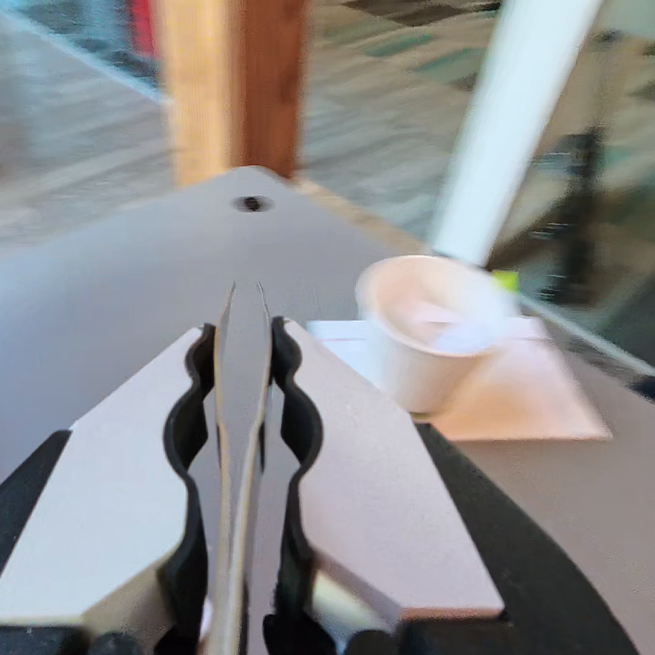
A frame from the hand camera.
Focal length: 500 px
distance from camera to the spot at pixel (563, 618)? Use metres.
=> 0.07 metres
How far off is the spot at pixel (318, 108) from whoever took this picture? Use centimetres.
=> 341 centimetres
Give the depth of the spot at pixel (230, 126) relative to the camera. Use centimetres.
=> 79 centimetres
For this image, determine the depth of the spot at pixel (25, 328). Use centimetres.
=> 40 centimetres
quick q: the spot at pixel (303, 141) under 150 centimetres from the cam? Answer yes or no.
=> no
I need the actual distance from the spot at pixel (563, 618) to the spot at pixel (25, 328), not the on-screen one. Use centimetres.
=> 45 centimetres
